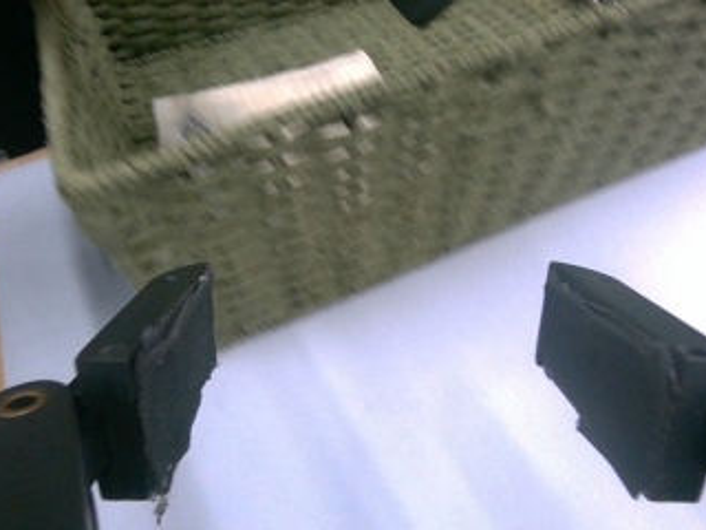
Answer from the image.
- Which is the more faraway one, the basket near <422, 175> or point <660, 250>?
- point <660, 250>
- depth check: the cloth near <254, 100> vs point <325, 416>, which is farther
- the cloth near <254, 100>
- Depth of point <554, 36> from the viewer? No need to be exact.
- around 16 centimetres
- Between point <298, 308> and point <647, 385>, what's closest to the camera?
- point <647, 385>
